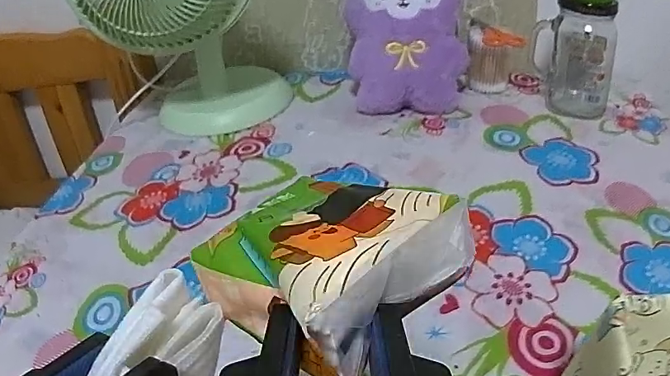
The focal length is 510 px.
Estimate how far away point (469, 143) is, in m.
0.518
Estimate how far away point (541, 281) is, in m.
0.350
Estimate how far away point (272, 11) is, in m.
0.677
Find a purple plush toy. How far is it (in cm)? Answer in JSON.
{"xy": [404, 35], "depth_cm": 54.8}
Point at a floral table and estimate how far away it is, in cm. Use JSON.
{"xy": [584, 156], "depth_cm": 48.2}
